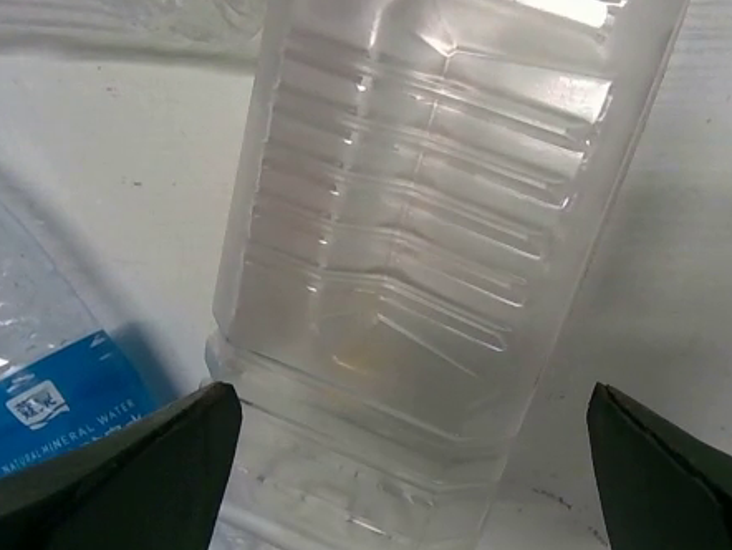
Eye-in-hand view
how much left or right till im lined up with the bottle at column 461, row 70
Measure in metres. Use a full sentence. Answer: Seen from the wrist camera, the bottle at column 461, row 70 is offset from the fingertips by 0.012 metres right.
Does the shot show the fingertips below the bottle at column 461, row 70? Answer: Yes.
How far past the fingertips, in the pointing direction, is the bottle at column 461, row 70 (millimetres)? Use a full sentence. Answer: The approach-axis offset between the TCP and the bottle at column 461, row 70 is 98 millimetres.
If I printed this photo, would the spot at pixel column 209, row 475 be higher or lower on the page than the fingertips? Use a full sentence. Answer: In the photo, the spot at pixel column 209, row 475 appears lower than the fingertips.
